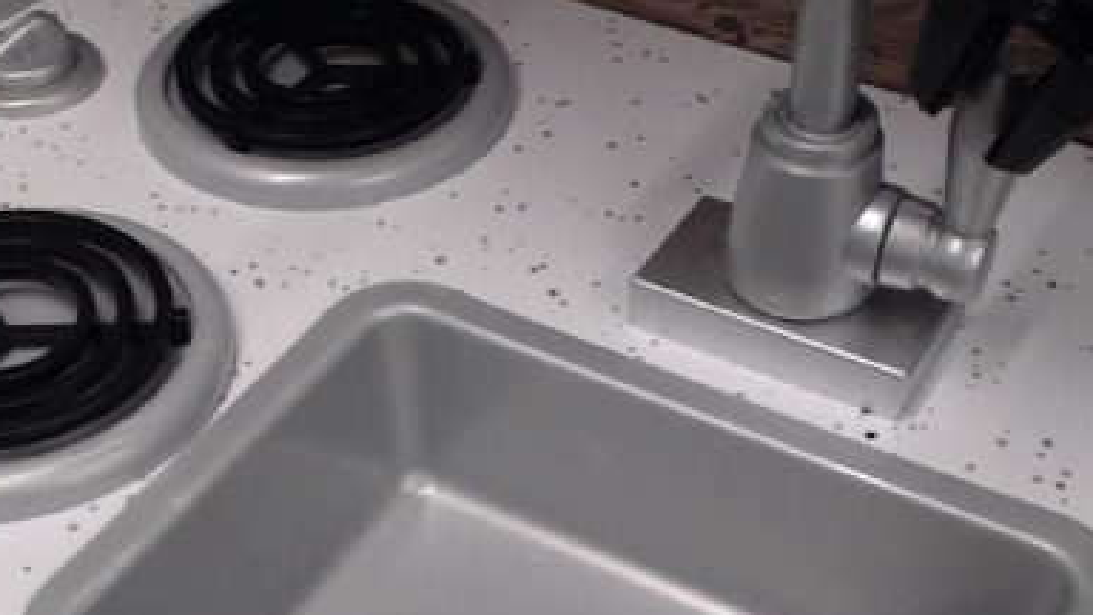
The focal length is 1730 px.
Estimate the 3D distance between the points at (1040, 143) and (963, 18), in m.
0.038
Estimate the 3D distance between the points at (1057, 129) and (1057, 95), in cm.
1.1
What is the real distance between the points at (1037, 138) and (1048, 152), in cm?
0.5
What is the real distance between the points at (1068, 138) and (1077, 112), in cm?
0.9
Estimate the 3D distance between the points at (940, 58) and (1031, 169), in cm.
3.7
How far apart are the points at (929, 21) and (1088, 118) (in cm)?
4.7
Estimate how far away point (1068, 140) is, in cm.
42.9
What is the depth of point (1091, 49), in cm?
41.3
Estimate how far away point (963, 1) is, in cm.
42.1
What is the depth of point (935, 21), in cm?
43.2
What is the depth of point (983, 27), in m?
0.447
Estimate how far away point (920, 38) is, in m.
0.440
